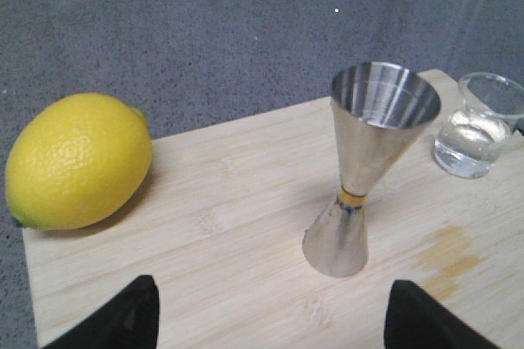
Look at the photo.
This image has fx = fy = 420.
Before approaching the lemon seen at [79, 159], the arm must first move 10.1 cm left and 0.6 cm up.
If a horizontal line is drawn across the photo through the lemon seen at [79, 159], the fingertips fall below it.
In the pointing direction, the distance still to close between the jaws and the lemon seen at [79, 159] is 11.8 cm.
